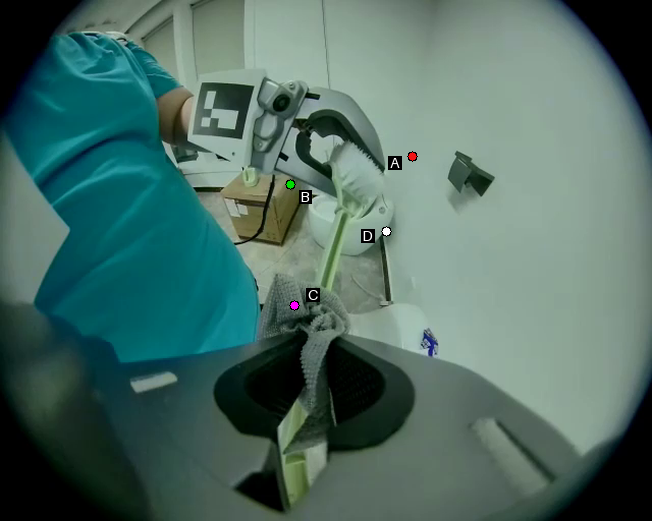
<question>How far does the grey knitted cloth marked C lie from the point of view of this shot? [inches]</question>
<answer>4.2</answer>
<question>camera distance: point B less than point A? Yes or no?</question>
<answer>No</answer>
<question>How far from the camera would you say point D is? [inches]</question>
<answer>54.5</answer>
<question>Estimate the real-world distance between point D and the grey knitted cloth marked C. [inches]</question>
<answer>56.9</answer>
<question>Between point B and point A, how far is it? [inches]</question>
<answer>42.2</answer>
